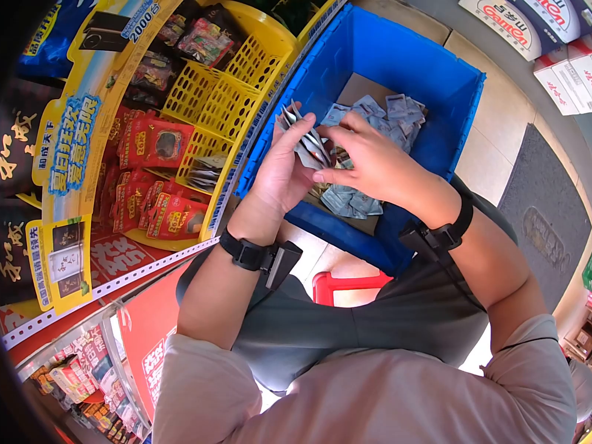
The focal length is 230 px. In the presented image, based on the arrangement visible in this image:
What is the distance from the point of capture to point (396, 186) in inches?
9.51

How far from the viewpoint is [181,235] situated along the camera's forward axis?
1.892ft

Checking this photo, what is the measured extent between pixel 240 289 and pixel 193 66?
22.60 inches

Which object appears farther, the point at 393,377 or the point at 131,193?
the point at 131,193

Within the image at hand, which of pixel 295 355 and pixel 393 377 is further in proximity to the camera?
pixel 295 355

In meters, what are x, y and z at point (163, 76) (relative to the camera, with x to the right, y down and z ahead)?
(-0.339, -0.343, 0.401)

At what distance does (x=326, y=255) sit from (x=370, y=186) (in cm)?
61.1

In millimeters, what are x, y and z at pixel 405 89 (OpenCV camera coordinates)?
(377, -479, 645)

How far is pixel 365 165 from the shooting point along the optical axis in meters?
0.254

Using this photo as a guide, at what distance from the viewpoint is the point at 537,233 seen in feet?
2.187

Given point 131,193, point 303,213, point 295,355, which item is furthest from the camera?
point 303,213

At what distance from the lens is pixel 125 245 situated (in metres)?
0.462

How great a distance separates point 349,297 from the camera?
0.866 metres

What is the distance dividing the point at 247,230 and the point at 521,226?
46.98 inches

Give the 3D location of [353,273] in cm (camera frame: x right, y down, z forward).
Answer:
(21.8, 19.8, 83.8)

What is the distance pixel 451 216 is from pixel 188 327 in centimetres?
37.0

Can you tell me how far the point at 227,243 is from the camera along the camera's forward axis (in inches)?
11.42

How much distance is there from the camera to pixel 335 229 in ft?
2.272

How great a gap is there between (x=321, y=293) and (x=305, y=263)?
154mm

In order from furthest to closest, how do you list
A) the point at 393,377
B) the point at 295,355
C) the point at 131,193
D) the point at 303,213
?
the point at 303,213 → the point at 131,193 → the point at 295,355 → the point at 393,377

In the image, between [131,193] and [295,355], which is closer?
[295,355]

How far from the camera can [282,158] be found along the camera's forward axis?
274 mm

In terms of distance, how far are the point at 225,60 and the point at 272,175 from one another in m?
0.449
